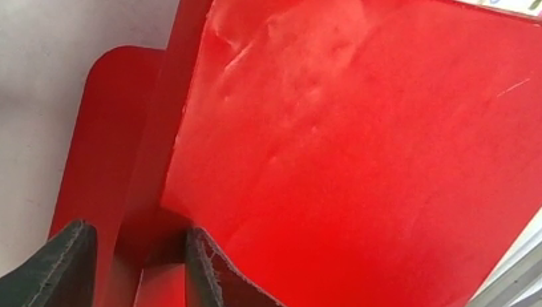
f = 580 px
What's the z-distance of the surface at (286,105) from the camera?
0.146 m
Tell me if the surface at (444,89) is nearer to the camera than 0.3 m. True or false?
true
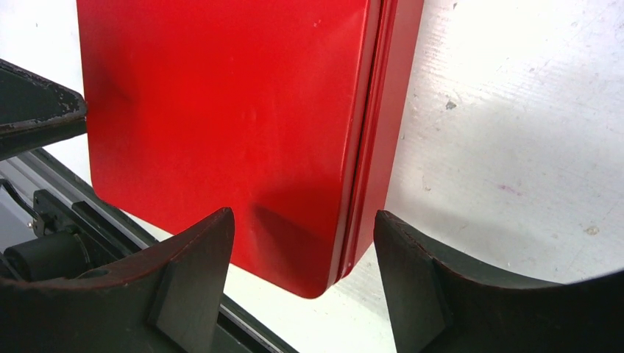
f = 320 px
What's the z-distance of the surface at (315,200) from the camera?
0.138 m
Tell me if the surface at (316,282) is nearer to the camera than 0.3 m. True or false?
true
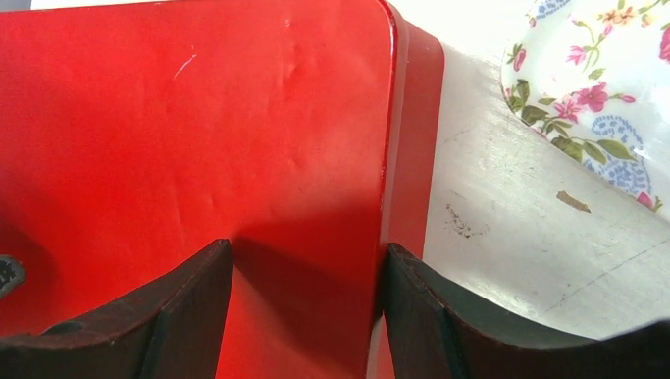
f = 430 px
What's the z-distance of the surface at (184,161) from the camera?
0.149 m
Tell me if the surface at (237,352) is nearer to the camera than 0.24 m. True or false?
true
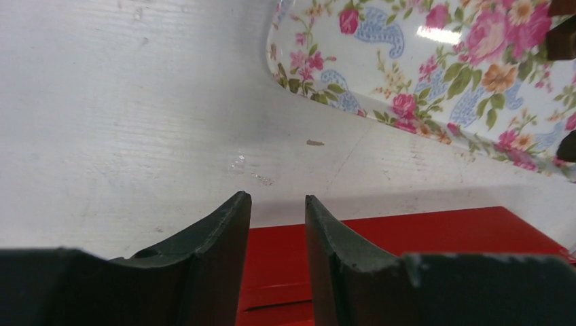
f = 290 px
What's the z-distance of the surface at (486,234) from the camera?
0.219 m
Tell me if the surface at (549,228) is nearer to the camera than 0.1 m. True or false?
false
